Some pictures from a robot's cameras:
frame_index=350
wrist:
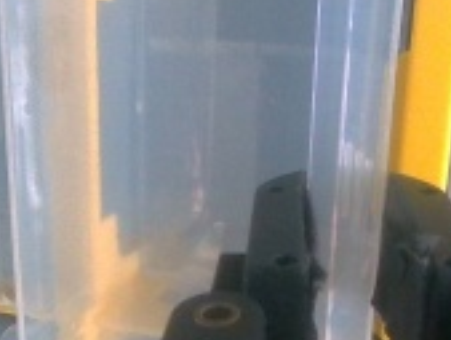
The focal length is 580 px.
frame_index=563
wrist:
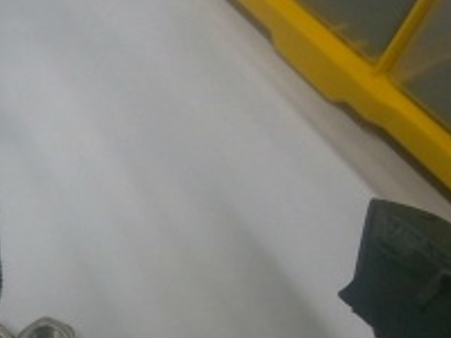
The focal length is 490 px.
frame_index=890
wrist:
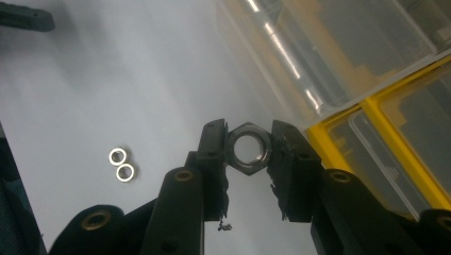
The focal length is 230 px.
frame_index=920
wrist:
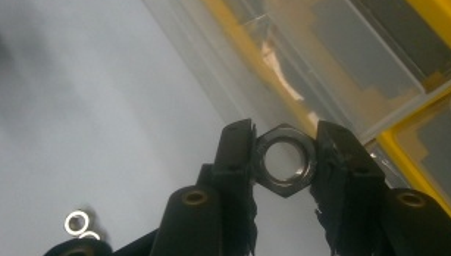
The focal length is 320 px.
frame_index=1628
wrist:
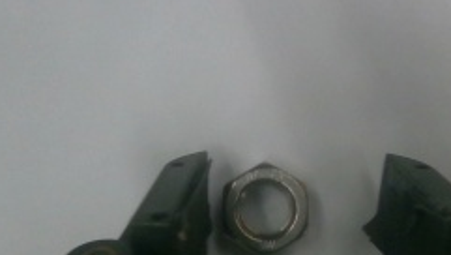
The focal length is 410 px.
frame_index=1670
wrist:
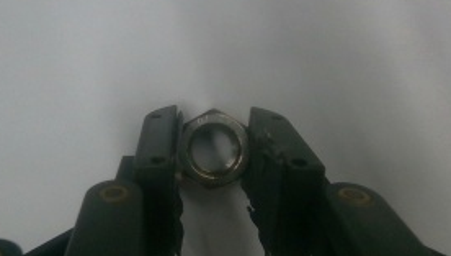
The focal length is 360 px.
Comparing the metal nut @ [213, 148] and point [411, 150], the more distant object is point [411, 150].
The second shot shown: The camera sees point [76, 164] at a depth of 232 mm.
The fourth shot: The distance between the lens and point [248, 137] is 94 mm.
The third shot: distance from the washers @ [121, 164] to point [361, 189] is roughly 269 mm
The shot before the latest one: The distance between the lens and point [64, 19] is 127 mm.
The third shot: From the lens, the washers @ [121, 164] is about 278 mm away.
